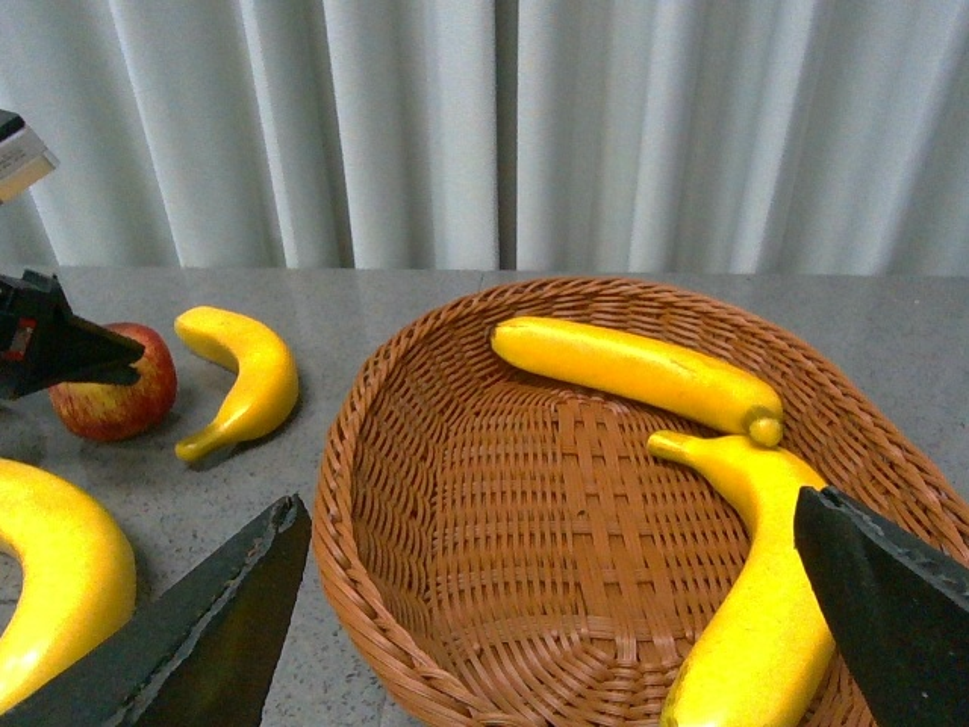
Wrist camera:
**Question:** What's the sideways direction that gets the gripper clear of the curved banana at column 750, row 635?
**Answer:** left

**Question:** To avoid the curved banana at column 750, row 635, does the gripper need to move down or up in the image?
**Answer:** up

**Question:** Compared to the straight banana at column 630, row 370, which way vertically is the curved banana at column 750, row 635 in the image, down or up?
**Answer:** down

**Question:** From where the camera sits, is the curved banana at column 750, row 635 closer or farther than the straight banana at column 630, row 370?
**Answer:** closer

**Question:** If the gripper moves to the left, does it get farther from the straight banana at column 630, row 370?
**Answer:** yes

